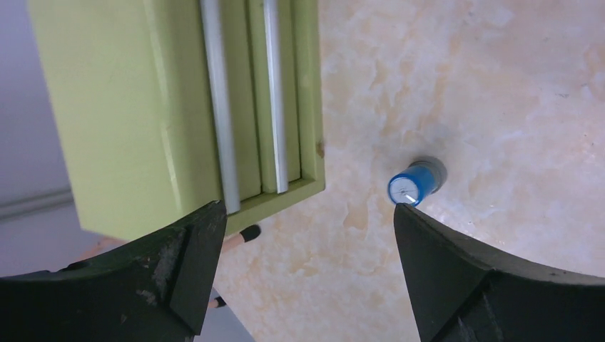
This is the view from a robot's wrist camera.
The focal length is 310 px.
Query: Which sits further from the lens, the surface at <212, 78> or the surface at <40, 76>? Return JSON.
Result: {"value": "surface at <40, 76>"}
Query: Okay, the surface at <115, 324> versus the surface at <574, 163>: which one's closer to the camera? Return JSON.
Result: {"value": "surface at <115, 324>"}
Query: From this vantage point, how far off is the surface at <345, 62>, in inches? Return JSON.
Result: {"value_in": 12.0}
